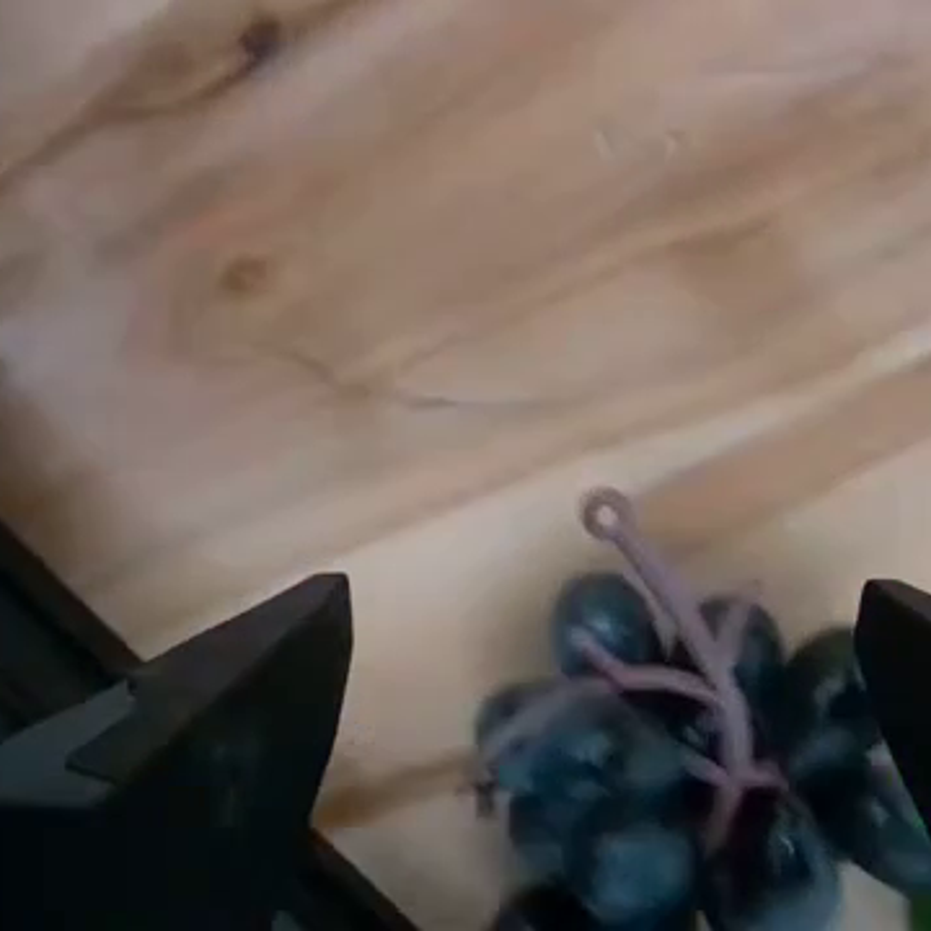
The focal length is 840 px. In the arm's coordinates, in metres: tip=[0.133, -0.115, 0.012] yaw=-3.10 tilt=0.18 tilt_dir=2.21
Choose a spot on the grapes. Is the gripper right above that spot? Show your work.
Grapes: at (663, 746)
Going straight down, the gripper lands at: (591, 506)
Offset right in the picture ≈ 0.006 m
Offset up in the picture ≈ -0.023 m
Picture right, in the arm's axes = (cos(yaw), sin(yaw)) = (cos(-3.10), sin(-3.10)) = (-0.999, -0.042)
Picture up, in the arm's axes = (-sin(yaw), cos(yaw)) = (0.042, -0.999)
Move = offset right * picture right + offset up * picture up = 0.006 * (-0.999, -0.042) + (-0.023) * (0.042, -0.999) = (-0.007, 0.023) m
Target = tip + move = (0.133, -0.115) + (-0.007, 0.023) = (0.126, -0.092) m
Distance to move = sqrt((-0.007)^2 + 0.023^2) = 0.024 m
Lined up (within 0.02 m)? 0.024 >= 0.02, so no
